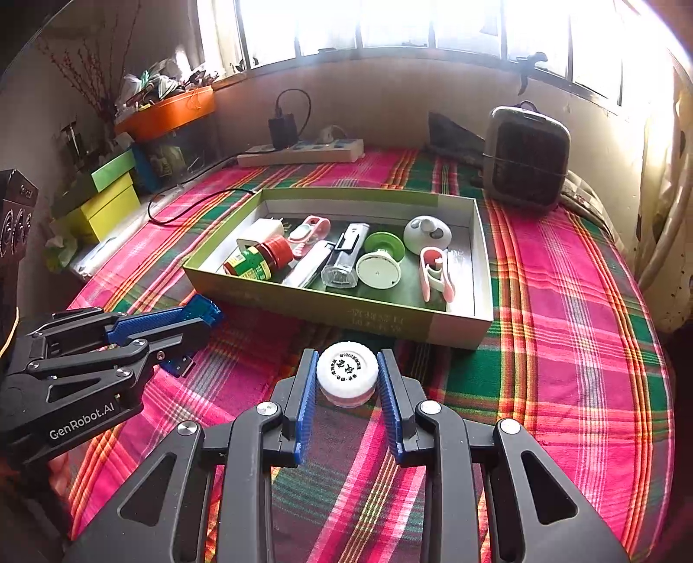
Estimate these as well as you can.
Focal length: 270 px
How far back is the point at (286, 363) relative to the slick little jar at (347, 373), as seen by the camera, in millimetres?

The gap is 66 mm.

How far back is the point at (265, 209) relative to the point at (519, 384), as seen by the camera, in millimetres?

The gap is 170 mm.

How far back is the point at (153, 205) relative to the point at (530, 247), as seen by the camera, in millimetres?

The gap is 200 mm.

